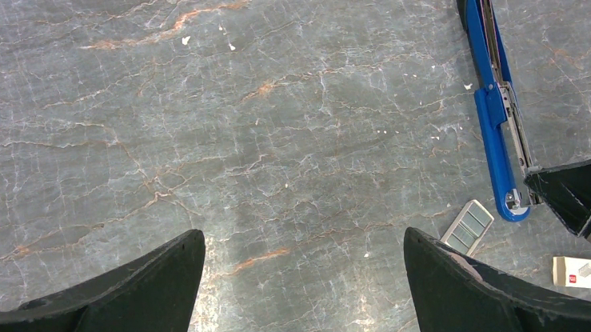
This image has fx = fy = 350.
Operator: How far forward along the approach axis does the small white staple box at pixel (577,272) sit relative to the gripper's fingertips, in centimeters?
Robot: About 8.2 centimeters.
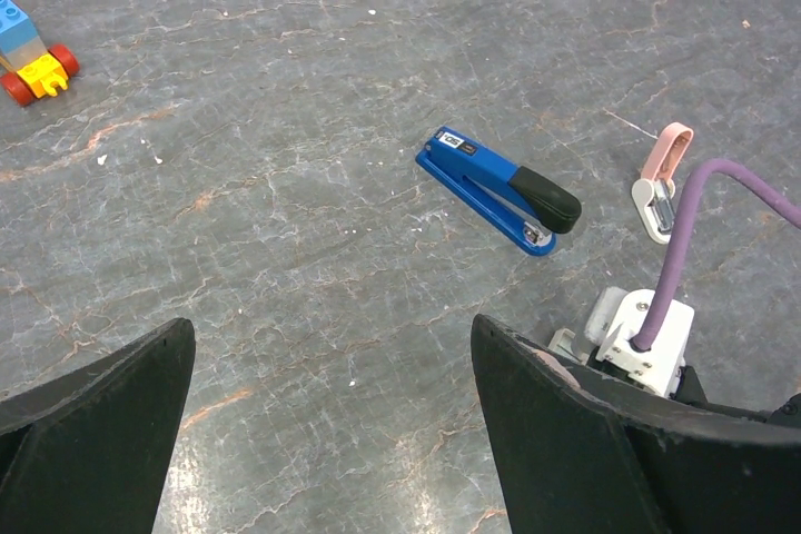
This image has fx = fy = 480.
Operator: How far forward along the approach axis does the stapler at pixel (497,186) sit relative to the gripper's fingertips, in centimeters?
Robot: About 24.0 centimeters.
